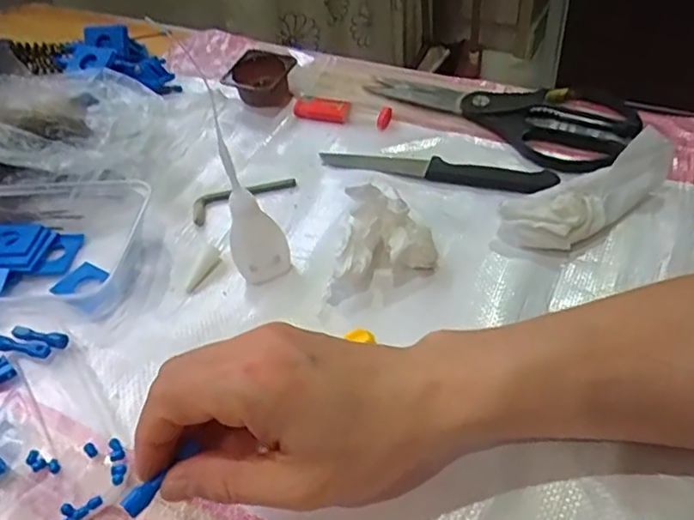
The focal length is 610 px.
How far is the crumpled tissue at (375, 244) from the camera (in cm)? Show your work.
Edges: (366, 182), (366, 290)
Actual size across the view ~ 6.8 cm
Size in pixels = 290 - 182 = 108 px
Distance = focal length * actual size / size in pixels = 610 * 6.8 / 108 = 38.4 cm
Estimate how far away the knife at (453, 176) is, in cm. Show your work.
Edges: (319, 154), (556, 184)
Actual size across the view ~ 17.6 cm
Size in pixels = sqrt((556 - 319)**2 + (184 - 154)**2) = 239 px
Distance = focal length * actual size / size in pixels = 610 * 17.6 / 239 = 44.9 cm
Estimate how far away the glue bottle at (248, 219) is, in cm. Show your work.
Edges: (184, 45), (245, 279)
Actual size across the view ~ 14.6 cm
Size in pixels = sqrt((245 - 184)**2 + (279 - 45)**2) = 242 px
Distance = focal length * actual size / size in pixels = 610 * 14.6 / 242 = 36.8 cm
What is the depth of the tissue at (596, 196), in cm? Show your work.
Edges: (499, 238), (673, 146)
Actual size across the view ~ 12.9 cm
Size in pixels = sqrt((673 - 499)**2 + (238 - 146)**2) = 197 px
Distance = focal length * actual size / size in pixels = 610 * 12.9 / 197 = 39.9 cm
